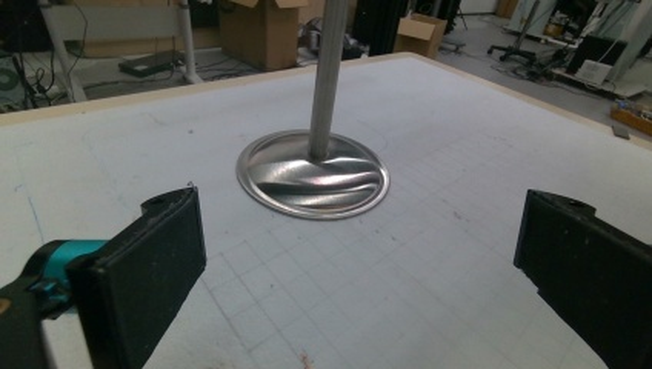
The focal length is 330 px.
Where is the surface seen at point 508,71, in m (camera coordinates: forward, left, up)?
(3.322, -1.821, 1.134)

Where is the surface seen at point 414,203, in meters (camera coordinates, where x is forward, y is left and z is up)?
(0.309, -0.081, -0.018)

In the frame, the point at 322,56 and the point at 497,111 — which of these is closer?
the point at 322,56

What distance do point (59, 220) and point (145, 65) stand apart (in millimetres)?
2080

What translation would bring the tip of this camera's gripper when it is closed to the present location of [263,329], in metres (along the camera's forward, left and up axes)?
(0.082, 0.046, -0.078)

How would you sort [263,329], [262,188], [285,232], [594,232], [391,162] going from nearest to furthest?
[594,232] < [263,329] < [285,232] < [262,188] < [391,162]

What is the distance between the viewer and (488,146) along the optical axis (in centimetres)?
42.1

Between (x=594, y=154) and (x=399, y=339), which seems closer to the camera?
(x=399, y=339)

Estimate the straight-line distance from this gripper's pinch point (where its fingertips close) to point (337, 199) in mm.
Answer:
182

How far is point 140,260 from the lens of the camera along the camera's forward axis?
0.205 feet

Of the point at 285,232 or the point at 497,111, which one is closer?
the point at 285,232

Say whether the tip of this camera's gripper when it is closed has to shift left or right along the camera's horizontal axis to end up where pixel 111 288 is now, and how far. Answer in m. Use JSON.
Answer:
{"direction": "left", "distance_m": 0.045}

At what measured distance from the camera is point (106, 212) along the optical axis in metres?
0.253

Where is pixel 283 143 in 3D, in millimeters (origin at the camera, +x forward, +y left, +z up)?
(355, 45, 43)

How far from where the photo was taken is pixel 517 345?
207 mm

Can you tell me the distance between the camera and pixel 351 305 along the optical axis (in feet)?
0.708

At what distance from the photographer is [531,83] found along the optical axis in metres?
3.105

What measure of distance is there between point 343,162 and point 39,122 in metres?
0.316

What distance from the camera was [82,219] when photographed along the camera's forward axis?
24.6cm

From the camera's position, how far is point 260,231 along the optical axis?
258 mm

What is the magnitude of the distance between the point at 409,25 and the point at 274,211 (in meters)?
2.771

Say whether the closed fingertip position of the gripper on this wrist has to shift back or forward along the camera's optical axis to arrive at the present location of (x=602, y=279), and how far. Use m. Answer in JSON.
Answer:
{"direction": "back", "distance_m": 0.047}

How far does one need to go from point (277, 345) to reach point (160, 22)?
6.538ft

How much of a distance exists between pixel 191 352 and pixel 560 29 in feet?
17.046

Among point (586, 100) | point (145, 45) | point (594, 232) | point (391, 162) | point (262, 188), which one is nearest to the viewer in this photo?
point (594, 232)

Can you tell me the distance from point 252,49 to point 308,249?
7.548ft

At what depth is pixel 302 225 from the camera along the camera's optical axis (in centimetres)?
26.9
